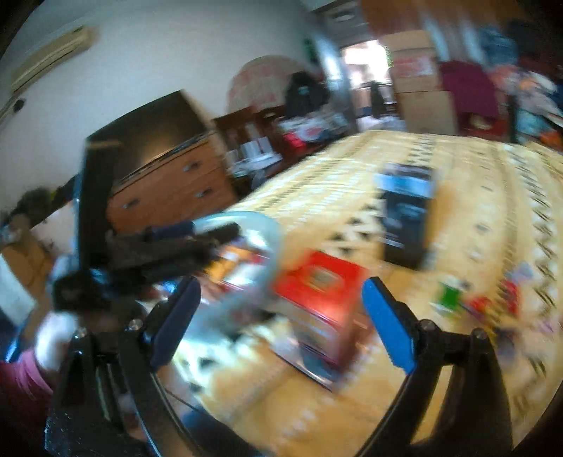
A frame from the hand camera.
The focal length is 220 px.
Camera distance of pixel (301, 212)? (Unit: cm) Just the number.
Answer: 64.3
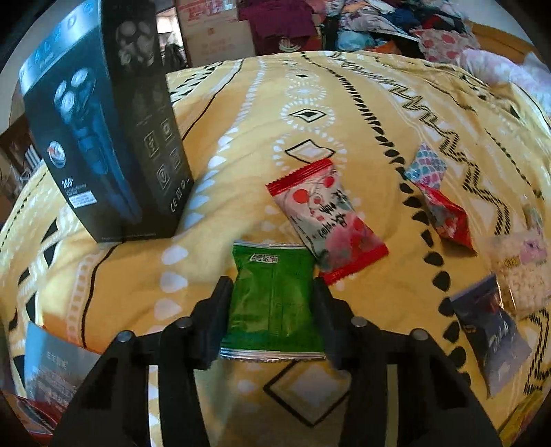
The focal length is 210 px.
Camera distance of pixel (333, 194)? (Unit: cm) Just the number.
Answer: 12.8
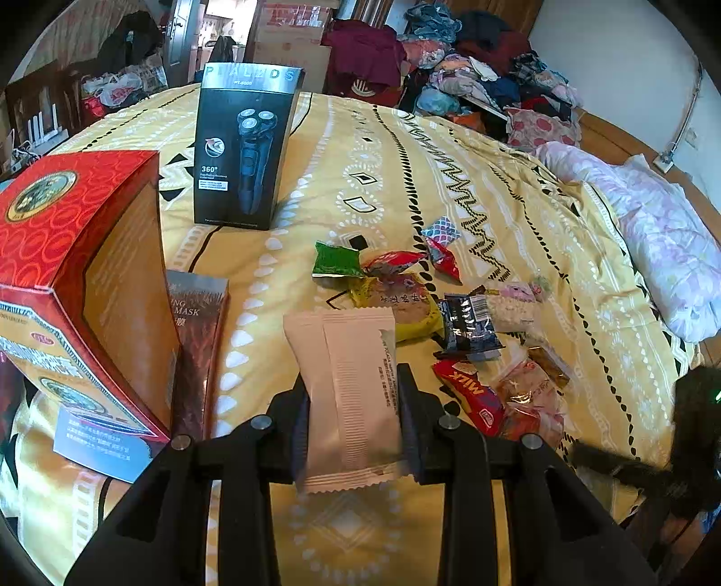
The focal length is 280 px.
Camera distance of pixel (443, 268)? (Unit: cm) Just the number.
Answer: 33.0
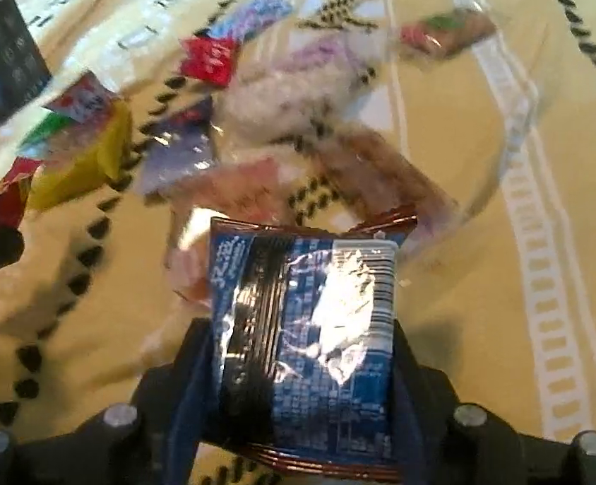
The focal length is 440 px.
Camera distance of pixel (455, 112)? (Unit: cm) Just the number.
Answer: 22.1
